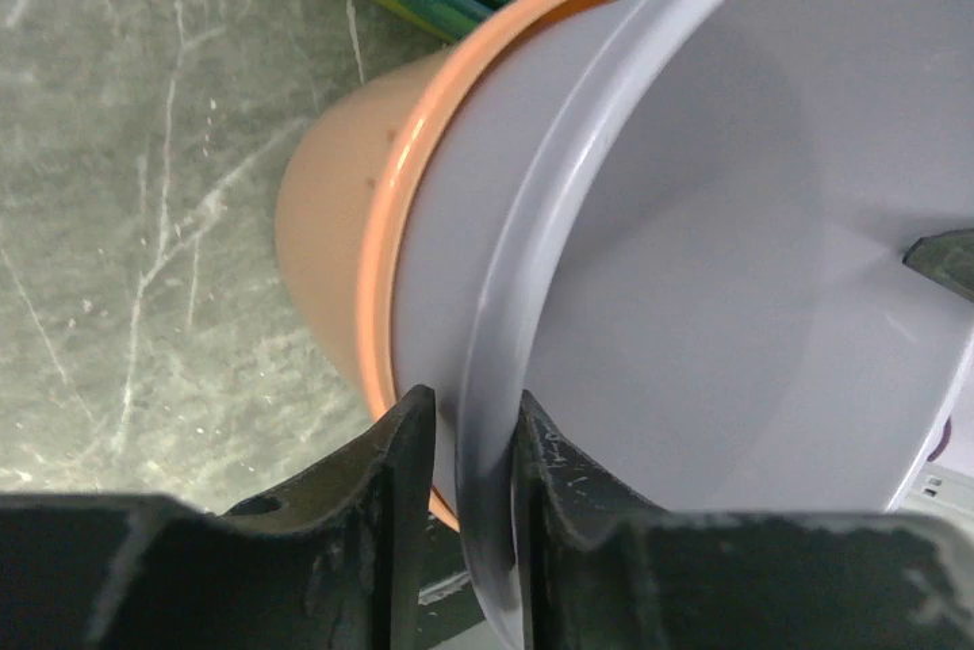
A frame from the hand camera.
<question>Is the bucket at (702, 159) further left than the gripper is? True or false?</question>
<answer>false</answer>
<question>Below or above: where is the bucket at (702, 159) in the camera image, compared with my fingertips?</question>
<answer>above</answer>
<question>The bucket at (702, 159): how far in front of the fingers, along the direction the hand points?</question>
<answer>around 13.9 centimeters</answer>
